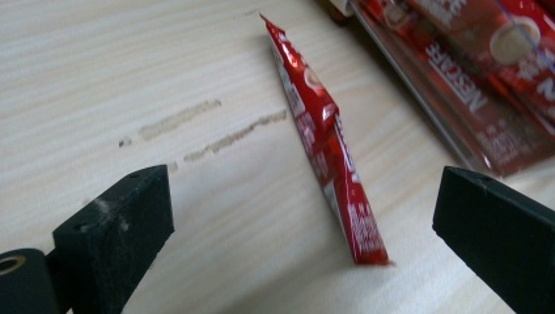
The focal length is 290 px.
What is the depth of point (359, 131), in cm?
16.1
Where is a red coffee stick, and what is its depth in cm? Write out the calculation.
Pixel: (314, 109)
Edge pixels: (294, 48), (366, 263)
Apparent size = √((366 − 294)² + (263 − 48)²) = 227 px
True size ≈ 11.9 cm
Depth = focal length × true size ÷ apparent size = 290 × 11.9 ÷ 227 = 15.2 cm
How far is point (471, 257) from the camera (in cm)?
7.9
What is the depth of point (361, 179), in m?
0.15
